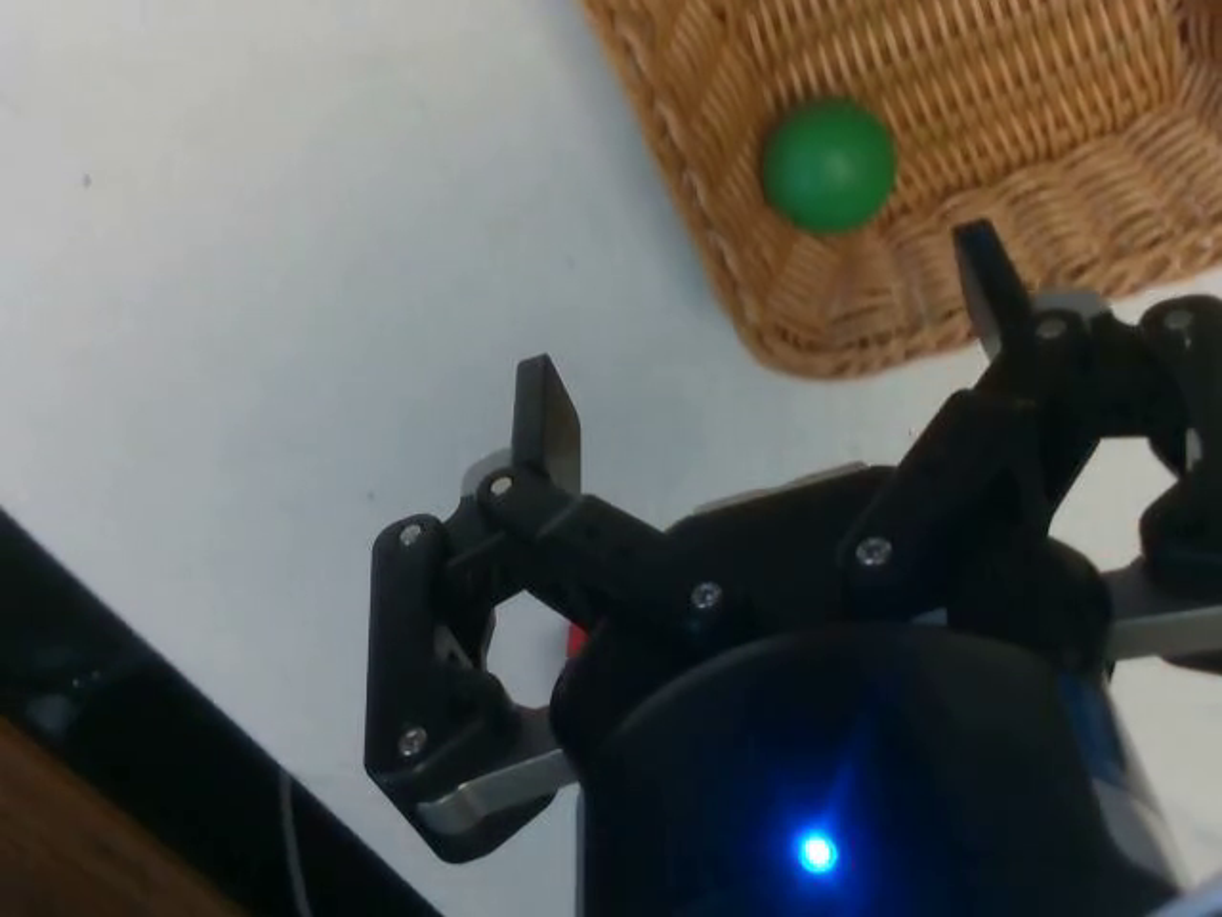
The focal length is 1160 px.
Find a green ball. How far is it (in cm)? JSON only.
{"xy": [829, 157], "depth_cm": 37.8}
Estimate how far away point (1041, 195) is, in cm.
40.0
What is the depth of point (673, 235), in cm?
45.3
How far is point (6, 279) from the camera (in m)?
0.492
